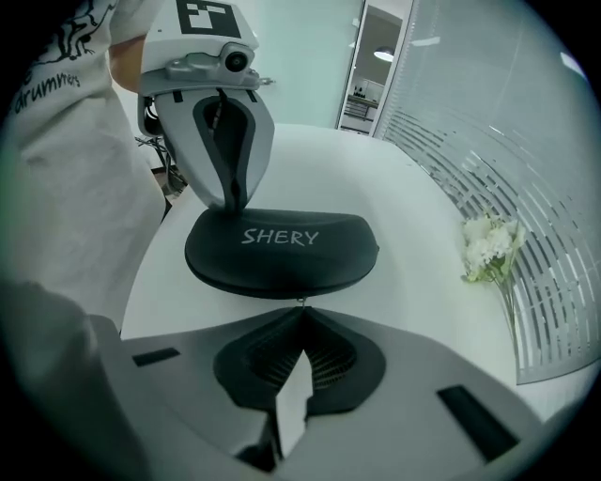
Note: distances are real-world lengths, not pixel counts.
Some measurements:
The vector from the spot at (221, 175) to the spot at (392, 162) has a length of 43 cm.
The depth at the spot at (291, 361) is 9 cm.
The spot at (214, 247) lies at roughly 8 cm from the camera.
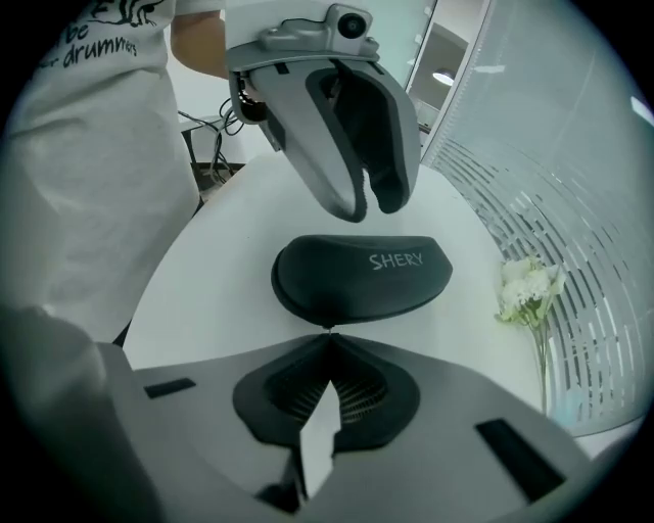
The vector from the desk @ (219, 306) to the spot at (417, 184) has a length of 46 cm.
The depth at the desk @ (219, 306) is 11 cm.
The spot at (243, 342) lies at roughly 10 cm from the camera.
